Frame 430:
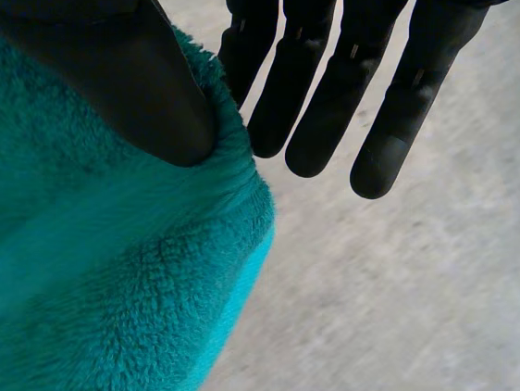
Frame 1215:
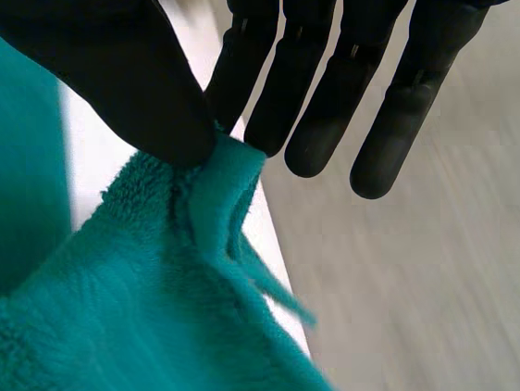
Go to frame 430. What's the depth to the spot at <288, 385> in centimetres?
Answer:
About 63.2cm.
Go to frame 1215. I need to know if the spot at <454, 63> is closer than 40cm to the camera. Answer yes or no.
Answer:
No.
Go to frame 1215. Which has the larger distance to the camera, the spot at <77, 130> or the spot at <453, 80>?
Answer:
That would be the spot at <453, 80>.
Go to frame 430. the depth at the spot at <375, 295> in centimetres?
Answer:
Approximately 69.6cm.
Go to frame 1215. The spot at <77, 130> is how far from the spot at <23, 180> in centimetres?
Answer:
I'd say 7.8cm.
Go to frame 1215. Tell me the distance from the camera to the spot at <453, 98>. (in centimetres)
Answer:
Depth: 60.2cm.
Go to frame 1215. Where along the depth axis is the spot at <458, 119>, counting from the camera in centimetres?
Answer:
Maybe 59.6cm.
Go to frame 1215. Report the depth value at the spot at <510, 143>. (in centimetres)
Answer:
Around 56.3cm.
